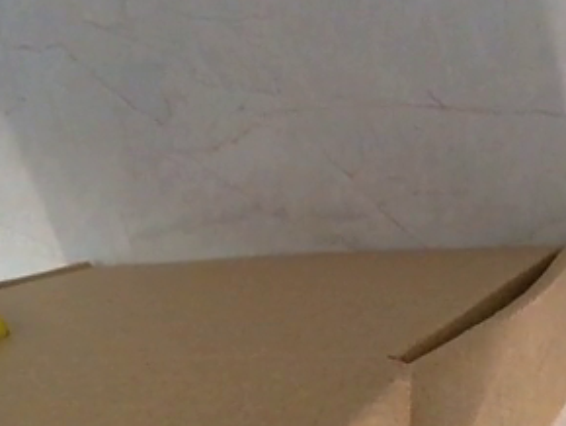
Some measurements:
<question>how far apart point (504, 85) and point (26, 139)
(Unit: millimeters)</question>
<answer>about 210 mm</answer>
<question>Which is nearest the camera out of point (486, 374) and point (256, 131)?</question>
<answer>point (486, 374)</answer>
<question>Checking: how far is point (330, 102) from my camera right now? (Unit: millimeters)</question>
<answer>about 265 mm</answer>
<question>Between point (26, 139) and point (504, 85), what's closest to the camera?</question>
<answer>point (504, 85)</answer>
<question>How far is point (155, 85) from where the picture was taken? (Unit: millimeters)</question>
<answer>about 303 mm</answer>
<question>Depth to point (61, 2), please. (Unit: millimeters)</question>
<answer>about 322 mm</answer>
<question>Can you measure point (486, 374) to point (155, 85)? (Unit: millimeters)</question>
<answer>about 198 mm</answer>
